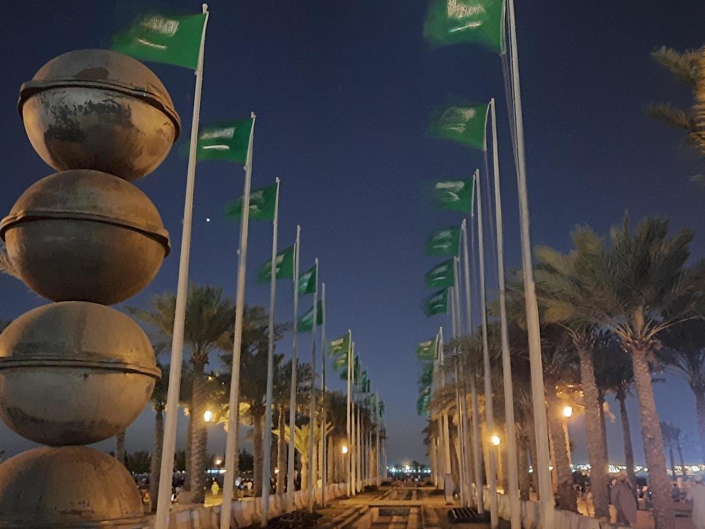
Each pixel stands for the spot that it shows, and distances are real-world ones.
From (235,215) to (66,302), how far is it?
15883mm

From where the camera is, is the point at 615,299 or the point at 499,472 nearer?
the point at 615,299

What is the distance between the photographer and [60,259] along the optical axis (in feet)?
12.4

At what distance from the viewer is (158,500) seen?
12115 millimetres

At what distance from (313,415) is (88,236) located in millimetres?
29203

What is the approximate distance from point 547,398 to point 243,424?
2809 cm

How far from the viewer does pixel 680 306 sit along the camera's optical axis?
64.9 ft

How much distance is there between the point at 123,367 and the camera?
3.58m

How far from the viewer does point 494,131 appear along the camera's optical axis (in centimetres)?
1980

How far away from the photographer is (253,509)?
905 inches

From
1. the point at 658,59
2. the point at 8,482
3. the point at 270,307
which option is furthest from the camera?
the point at 270,307

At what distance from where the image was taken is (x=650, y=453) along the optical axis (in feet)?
60.8

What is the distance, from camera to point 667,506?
1741 cm

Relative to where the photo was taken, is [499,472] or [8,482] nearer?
[8,482]

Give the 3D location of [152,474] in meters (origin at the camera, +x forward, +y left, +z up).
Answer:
(37.55, 11.52, -12.09)

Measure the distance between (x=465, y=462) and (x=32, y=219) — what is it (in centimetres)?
3287

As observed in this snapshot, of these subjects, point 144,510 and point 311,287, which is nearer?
point 144,510

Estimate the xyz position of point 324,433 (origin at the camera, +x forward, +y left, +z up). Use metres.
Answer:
(33.61, 1.47, -8.69)

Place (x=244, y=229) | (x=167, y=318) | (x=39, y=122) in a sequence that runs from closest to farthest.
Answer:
(x=39, y=122)
(x=244, y=229)
(x=167, y=318)

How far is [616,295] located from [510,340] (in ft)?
29.5

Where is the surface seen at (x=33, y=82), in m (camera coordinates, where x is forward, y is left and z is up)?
(4.02, 1.95, 1.11)

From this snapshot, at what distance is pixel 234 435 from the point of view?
16.5 m

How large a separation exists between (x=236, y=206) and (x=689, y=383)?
70.8ft
